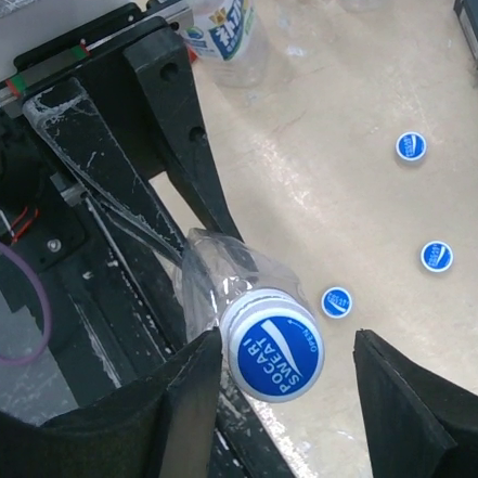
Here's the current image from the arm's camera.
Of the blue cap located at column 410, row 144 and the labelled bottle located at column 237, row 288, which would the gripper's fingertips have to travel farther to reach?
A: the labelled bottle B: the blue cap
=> B
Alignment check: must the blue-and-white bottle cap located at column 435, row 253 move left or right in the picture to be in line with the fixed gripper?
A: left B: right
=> A
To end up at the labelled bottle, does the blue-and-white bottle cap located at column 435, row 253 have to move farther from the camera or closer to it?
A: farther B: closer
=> B
